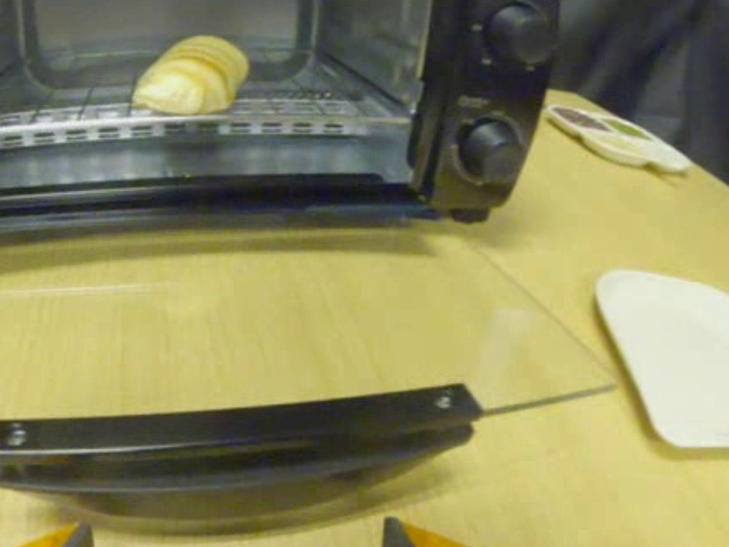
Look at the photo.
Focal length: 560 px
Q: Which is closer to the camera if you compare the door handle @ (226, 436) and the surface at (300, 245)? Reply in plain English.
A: Closer: the door handle @ (226, 436)
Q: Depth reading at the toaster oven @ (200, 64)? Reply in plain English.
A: I'd estimate 246 millimetres.
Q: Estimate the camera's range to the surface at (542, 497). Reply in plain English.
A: It's about 191 millimetres away.
